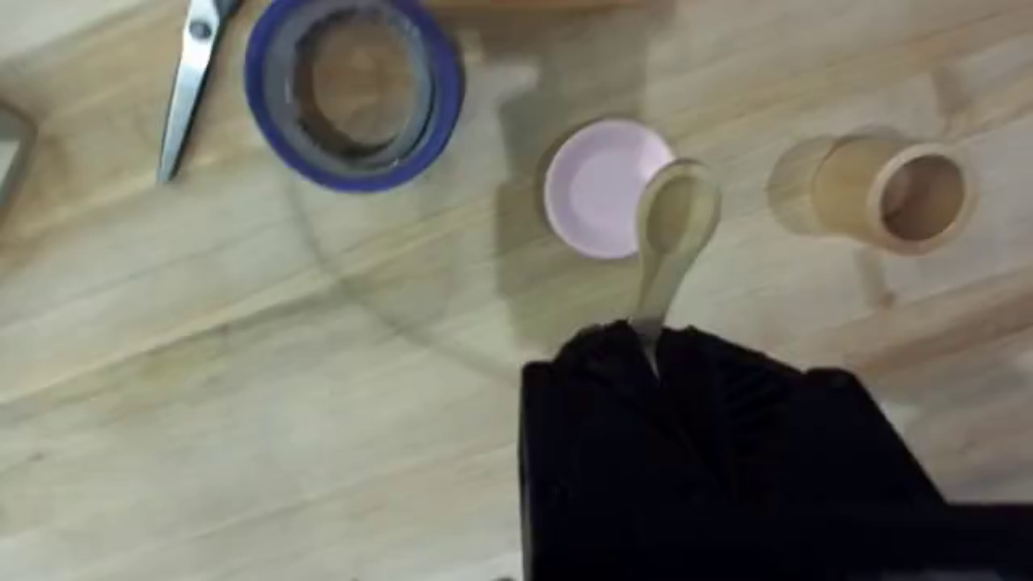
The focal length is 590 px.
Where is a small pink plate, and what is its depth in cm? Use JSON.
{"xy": [607, 162], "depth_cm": 34.5}
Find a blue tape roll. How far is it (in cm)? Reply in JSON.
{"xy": [381, 178], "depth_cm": 28.2}
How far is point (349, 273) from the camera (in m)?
0.37
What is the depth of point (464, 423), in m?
0.40
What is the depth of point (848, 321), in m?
0.38
